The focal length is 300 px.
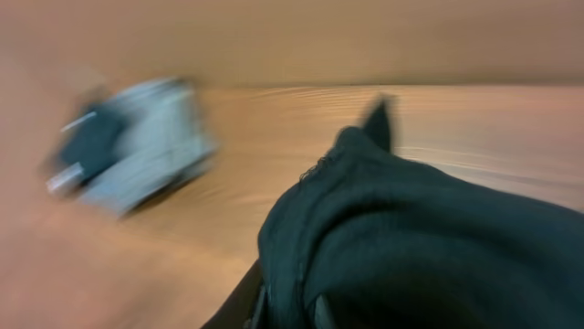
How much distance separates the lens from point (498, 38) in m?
0.434

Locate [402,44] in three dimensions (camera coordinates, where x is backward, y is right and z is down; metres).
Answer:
(-0.484, 0.186, -0.195)

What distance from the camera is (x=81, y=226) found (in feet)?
2.307

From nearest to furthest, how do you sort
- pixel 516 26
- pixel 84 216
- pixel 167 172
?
pixel 516 26, pixel 167 172, pixel 84 216

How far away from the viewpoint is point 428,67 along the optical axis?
0.515 metres

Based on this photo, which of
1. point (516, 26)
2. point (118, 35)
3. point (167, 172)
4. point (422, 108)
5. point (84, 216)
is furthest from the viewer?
point (84, 216)

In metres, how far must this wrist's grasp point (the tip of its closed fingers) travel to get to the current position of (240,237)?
0.472

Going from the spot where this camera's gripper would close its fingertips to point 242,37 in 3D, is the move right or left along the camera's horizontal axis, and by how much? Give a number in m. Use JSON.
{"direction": "left", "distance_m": 0.087}

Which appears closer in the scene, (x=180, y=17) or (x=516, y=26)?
(x=516, y=26)

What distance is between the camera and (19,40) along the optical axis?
2.380 ft

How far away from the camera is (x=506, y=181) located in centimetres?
43.3

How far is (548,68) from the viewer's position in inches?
18.14

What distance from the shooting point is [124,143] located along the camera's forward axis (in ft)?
1.993

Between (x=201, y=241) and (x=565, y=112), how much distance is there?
25.32 inches

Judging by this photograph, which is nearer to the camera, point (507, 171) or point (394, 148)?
point (507, 171)

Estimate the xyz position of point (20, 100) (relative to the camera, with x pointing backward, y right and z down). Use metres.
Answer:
(-0.778, -0.713, -0.167)

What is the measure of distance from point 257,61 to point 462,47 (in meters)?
0.366

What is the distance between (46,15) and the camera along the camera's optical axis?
60.9cm

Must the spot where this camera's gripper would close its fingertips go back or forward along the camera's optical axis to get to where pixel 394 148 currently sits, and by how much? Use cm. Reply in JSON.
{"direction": "forward", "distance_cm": 42.0}

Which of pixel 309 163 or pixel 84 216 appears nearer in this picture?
pixel 309 163

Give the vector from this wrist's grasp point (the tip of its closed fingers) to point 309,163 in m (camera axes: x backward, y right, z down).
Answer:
(-0.465, 0.039, -0.035)

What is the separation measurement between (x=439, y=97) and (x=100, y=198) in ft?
2.324

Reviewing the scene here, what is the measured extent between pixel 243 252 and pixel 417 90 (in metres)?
0.434

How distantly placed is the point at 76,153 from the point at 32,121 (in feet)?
1.198

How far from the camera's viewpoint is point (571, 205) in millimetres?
396

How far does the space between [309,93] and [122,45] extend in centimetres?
42.8

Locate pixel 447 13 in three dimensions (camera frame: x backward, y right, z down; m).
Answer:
(-0.415, 0.224, -0.212)
